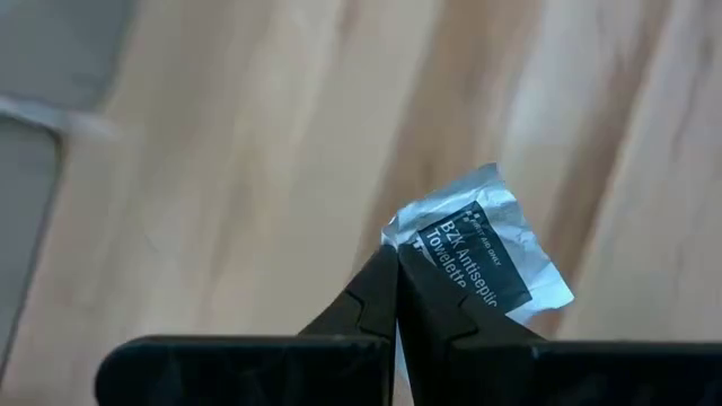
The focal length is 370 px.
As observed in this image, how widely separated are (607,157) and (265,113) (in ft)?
0.50

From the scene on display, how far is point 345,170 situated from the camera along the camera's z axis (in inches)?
6.62

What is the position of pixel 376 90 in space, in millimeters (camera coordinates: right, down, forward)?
(6, -53, 167)

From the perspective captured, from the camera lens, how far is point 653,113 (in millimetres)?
140

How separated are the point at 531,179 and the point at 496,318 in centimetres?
10.0

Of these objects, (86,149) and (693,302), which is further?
(86,149)

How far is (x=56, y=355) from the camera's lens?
203mm

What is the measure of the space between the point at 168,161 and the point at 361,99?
0.353 feet

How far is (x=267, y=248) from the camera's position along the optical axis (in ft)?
0.57

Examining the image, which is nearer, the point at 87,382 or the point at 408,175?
the point at 408,175

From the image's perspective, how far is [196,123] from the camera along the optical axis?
0.619 ft

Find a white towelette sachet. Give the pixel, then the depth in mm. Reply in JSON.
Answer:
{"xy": [485, 254], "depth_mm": 106}

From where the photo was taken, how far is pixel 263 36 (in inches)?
7.16

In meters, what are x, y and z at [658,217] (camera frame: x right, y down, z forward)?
(0.112, 0.004, 0.138)

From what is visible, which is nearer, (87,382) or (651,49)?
(651,49)

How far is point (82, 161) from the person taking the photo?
20.6 cm

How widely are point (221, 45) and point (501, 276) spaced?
174 mm

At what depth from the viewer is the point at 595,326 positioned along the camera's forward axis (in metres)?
0.14
